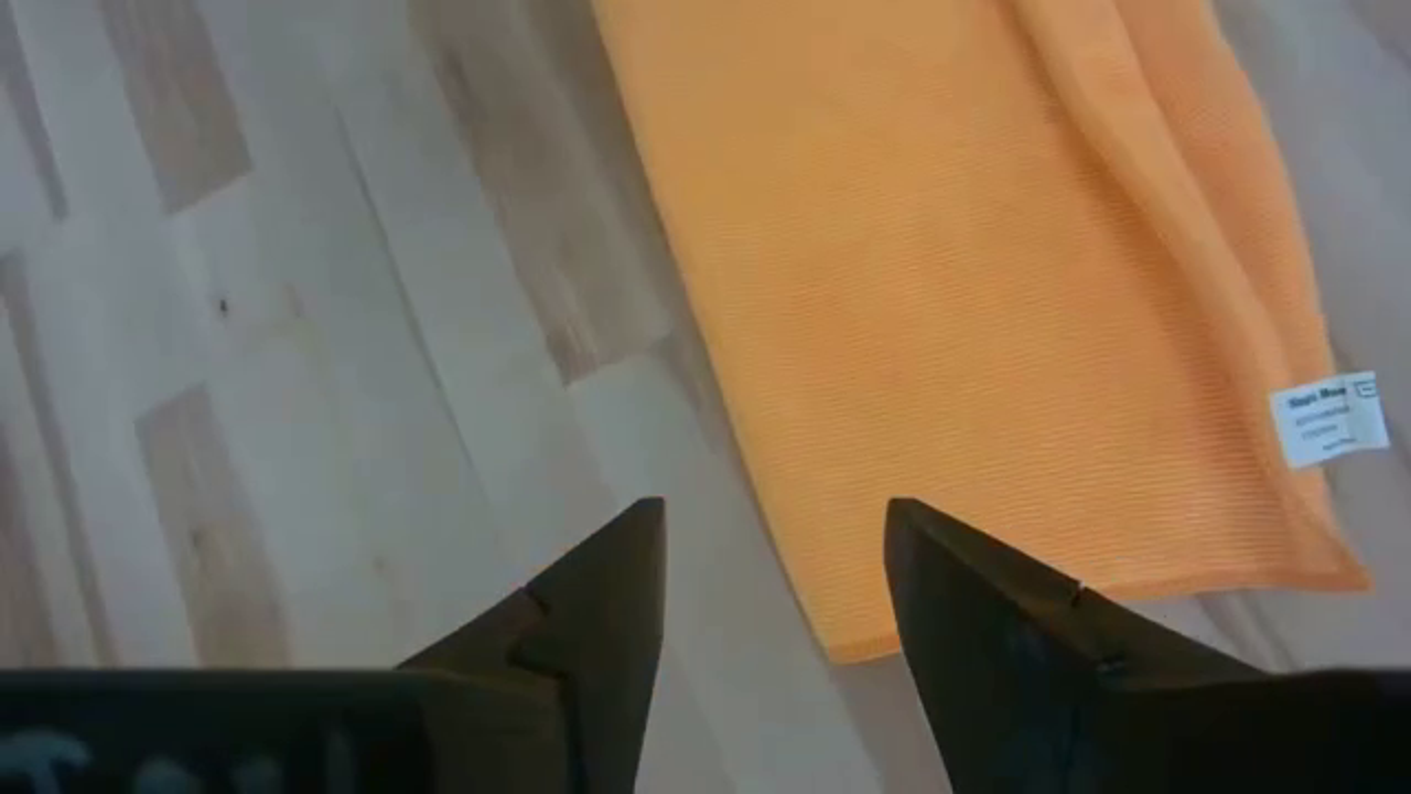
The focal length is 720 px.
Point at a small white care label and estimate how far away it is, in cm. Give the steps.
Pixel: (1330, 422)
Opposite edges: (1320, 382), (1338, 452)
Apparent size = √((1338 − 1320)² + (452 − 382)²) = 72 px
Real size ≈ 2.1 cm
Depth = focal length × real size ÷ apparent size = 720 × 2.1 ÷ 72 = 21.0 cm
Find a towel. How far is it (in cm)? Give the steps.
Pixel: (973, 195)
Opposite edges: (706, 339), (1304, 240)
Apparent size = √((1304 − 706)² + (339 − 240)²) = 606 px
Real size ≈ 18.6 cm
Depth = focal length × real size ÷ apparent size = 720 × 18.6 ÷ 606 = 22.1 cm
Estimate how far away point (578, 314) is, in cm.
26.3
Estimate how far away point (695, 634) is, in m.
0.241
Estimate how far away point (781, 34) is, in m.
0.253
